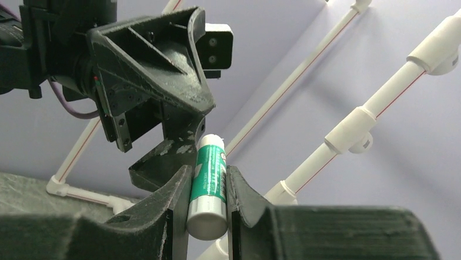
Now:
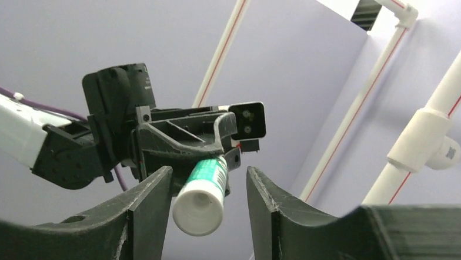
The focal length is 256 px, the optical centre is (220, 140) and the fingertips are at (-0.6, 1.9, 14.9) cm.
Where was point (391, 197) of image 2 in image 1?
[319, 168]
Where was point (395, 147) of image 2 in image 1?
[333, 132]
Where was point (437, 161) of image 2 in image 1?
[356, 148]
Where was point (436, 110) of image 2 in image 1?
[369, 111]
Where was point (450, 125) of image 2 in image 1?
[374, 124]
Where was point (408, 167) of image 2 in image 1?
[338, 150]
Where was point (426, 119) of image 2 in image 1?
[361, 117]
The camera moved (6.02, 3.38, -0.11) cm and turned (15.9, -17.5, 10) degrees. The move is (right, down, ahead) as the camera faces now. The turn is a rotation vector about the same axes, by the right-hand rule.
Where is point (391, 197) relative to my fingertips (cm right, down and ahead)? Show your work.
Same point in image 1: (319, 168)
Lens distortion: small
With the camera's turn undone = (319, 168) rotated by (-15.9, 17.5, -10) degrees = (449, 227)
Disparity in x = 449 - 391 = 58 px
Pixels from centre = 449 - 220 = 229 px
Depth = (focal length * move right - pixels from centre * move ahead) / disparity = (256 * 6.02 - 229 * (-0.11)) / 58 = (1541.12 - (-25.19)) / 58 = 1566.31 / 58 = 27.0 cm
Right of the camera ~ 18.2 cm
Down from the camera ~ 6.1 cm
Offset = (right, down, depth) - fingertips = (18.2, 6.1, 27.0) - (-0.6, 1.9, 14.9) = (18.8, 4.2, 12.1) cm
Between the fingers? no
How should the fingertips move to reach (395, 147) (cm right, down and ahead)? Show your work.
Same point in image 1: (333, 132)
Lens distortion: small
With the camera's turn undone = (333, 132) rotated by (-15.9, 17.5, -10) degrees = (452, 178)
Disparity in x = 452 - 395 = 57 px
Pixels from centre = 452 - 220 = 232 px
Depth = (focal length * move right - pixels from centre * move ahead) / disparity = (256 * 6.02 - 232 * (-0.11)) / 57 = (1541.12 - (-25.52)) / 57 = 1566.64 / 57 = 27.5 cm
Right of the camera ~ 19.0 cm
Down from the camera ~ 0.7 cm
Offset = (right, down, depth) - fingertips = (19.0, 0.7, 27.5) - (-0.6, 1.9, 14.9) = (19.6, -1.2, 12.6) cm
Between the fingers? no
